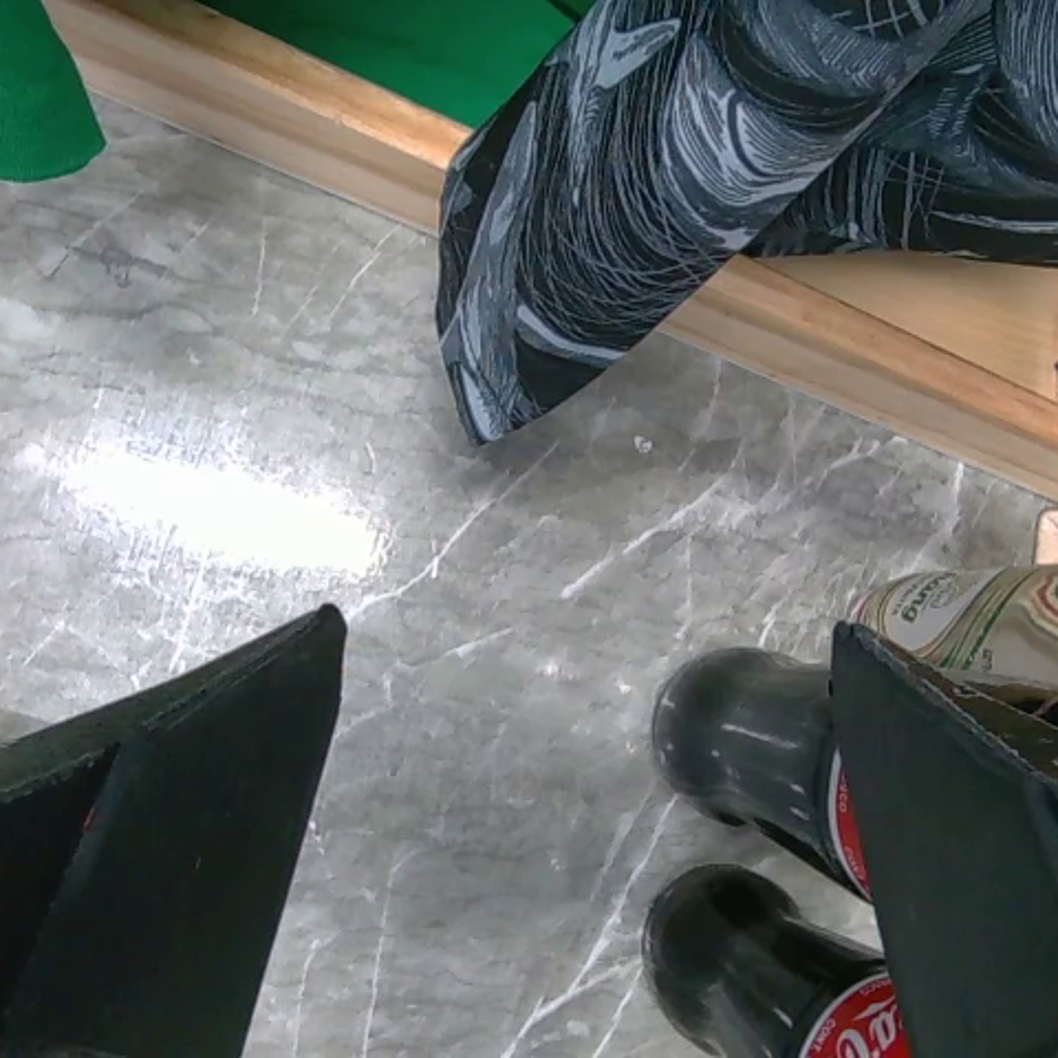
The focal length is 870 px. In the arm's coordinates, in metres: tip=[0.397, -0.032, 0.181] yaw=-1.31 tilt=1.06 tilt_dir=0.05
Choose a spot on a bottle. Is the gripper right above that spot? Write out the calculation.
Bottle: pixel (750, 981)
Going straight down, the gripper lands at: (440, 645)
Offset right in the image ≈ 0.082 m
Offset up in the image ≈ -0.097 m
Image right, in the arm's axes = (cos(yaw), sin(yaw)) = (cos(-1.31), sin(-1.31)) = (0.258, -0.966)
Image up, in the arm's axes = (-sin(yaw), cos(yaw)) = (0.966, 0.258)
Move = offset right × image right + offset up × image up = 0.082 × (0.258, -0.966) + (-0.097) × (0.966, 0.258) = (-0.073, -0.104) m
New position = tip + move = (0.397, -0.032) + (-0.073, -0.104) = (0.324, -0.136) m
Length of the move = √((-0.073)² + (-0.104)²) = 0.127 m
Lined up (within 0.02 m)? 0.127 ≥ 0.02, so no
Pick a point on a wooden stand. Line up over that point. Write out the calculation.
Wooden stand: pixel (845, 342)
Going straight down, the gripper lands at: (440, 645)
Offset right in the image ≈ 0.131 m
Offset up in the image ≈ 0.110 m
Image right, in the arm's axes = (cos(yaw), sin(yaw)) = (cos(-1.31), sin(-1.31)) = (0.258, -0.966)
Image up, in the arm's axes = (-sin(yaw), cos(yaw)) = (0.966, 0.258)
Move = offset right × image right + offset up × image up = 0.131 × (0.258, -0.966) + 0.110 × (0.966, 0.258) = (0.140, -0.098) m
New position = tip + move = (0.397, -0.032) + (0.140, -0.098) = (0.537, -0.130) m
Length of the move = √(0.140² + (-0.098)²) = 0.171 m
Lined up to begin with (within 0.02 m)? 0.171 ≥ 0.02, so no
